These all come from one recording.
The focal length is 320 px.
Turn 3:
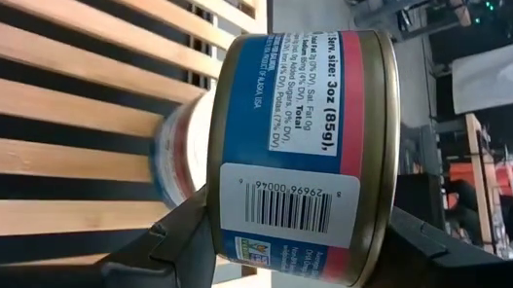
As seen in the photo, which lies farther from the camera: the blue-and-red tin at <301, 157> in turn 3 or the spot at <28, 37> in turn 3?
spot at <28, 37> in turn 3
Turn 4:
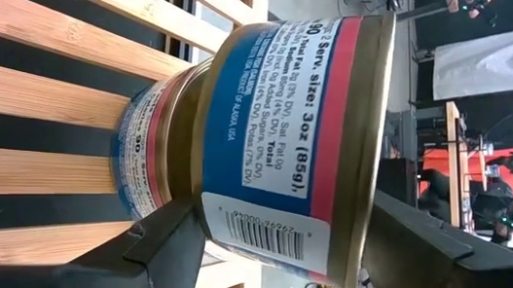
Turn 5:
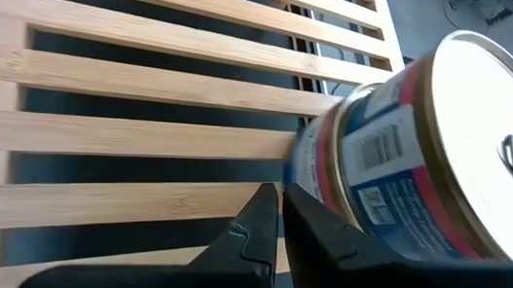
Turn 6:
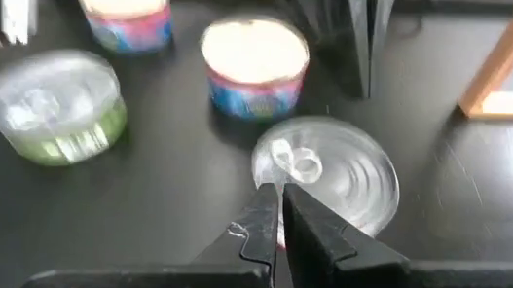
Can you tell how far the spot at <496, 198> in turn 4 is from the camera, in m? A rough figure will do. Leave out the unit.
2.6
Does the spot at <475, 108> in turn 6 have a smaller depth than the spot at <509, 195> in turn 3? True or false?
true
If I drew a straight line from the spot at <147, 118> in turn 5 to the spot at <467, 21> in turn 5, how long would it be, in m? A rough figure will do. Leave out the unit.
3.5
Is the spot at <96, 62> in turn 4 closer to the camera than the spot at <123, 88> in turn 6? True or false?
true
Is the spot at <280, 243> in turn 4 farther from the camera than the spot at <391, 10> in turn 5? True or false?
false
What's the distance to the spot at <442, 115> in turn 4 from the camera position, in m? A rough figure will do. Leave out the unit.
2.5
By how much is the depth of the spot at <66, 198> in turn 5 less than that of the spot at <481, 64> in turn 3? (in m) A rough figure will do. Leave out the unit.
4.6
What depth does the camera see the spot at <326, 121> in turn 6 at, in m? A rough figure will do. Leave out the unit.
0.3
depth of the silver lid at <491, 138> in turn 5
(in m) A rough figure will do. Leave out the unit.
0.1
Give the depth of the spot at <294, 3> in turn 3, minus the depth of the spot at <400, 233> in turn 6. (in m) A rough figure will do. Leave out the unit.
2.2
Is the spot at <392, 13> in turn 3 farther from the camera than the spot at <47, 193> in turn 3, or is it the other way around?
spot at <392, 13> in turn 3
